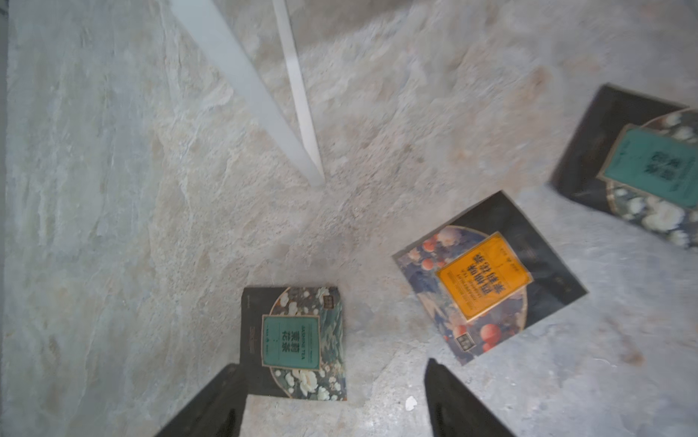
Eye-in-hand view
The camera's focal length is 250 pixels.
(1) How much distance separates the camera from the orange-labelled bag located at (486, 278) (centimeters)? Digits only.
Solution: 17.4
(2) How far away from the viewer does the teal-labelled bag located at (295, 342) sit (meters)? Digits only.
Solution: 0.188
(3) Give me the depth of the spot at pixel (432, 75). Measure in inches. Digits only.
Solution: 8.0
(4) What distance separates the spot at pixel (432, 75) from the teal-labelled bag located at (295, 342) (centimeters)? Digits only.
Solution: 22.0
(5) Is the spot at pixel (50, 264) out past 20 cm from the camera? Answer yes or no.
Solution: yes
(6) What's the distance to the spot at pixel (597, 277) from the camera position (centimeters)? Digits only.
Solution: 16.5
